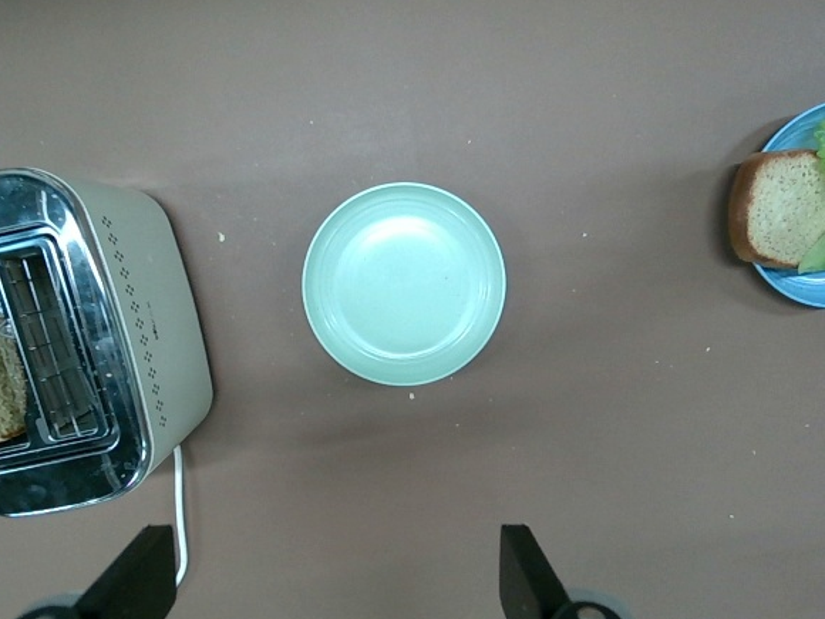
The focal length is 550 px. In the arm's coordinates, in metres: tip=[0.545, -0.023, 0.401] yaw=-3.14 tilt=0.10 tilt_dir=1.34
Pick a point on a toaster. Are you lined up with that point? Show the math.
Toaster: at (74, 263)
Where the gripper would land: (373, 317)
Gap right in the picture ≈ -0.200 m
Gap up in the picture ≈ 0.068 m
Picture right, in the arm's axes = (cos(yaw), sin(yaw)) = (cos(-3.14), sin(-3.14)) = (-1.000, -0.002)
Picture up, in the arm's axes = (-sin(yaw), cos(yaw)) = (0.002, -1.000)
Move = gap right · picture right + gap up · picture up = -0.200 · (-1.000, -0.002) + 0.068 · (0.002, -1.000) = (0.200, -0.068) m
New position = tip + move = (0.545, -0.023) + (0.200, -0.068) = (0.745, -0.091) m
Distance to move = √(0.200² + (-0.068)²) = 0.211 m
Lined up (within 0.02 m)? 0.211 ≥ 0.02, so no
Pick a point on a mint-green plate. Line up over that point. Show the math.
Mint-green plate: at (403, 268)
Where the gripper would land: (373, 317)
Gap right in the picture ≈ 0.031 m
Gap up in the picture ≈ 0.049 m
Picture right, in the arm's axes = (cos(yaw), sin(yaw)) = (cos(-3.14), sin(-3.14)) = (-1.000, -0.002)
Picture up, in the arm's axes = (-sin(yaw), cos(yaw)) = (0.002, -1.000)
Move = gap right · picture right + gap up · picture up = 0.031 · (-1.000, -0.002) + 0.049 · (0.002, -1.000) = (-0.031, -0.049) m
New position = tip + move = (0.545, -0.023) + (-0.031, -0.049) = (0.514, -0.072) m
Distance to move = √((-0.031)² + (-0.049)²) = 0.058 m
Lined up to begin with (within 0.02 m)? 0.058 ≥ 0.02, so no
